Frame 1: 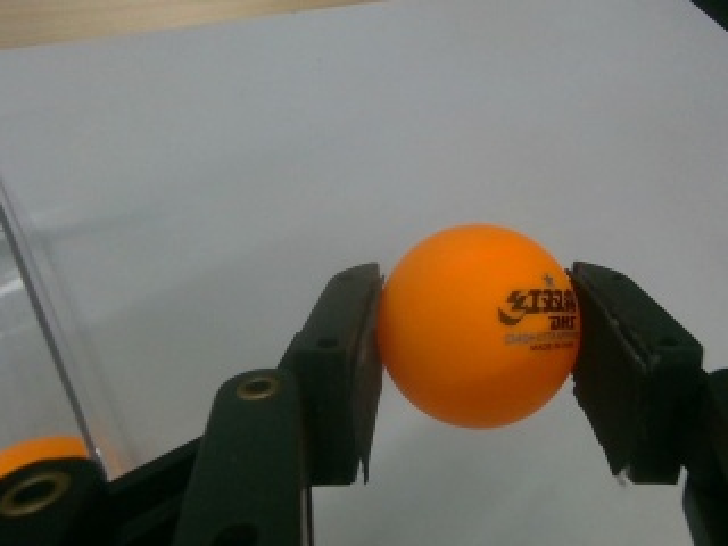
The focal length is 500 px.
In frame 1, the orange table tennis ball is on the right.
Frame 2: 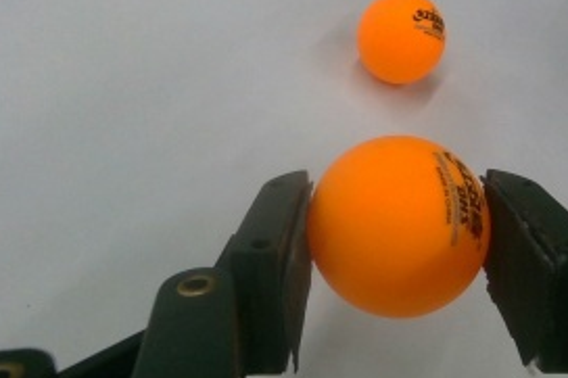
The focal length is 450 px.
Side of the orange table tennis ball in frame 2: right.
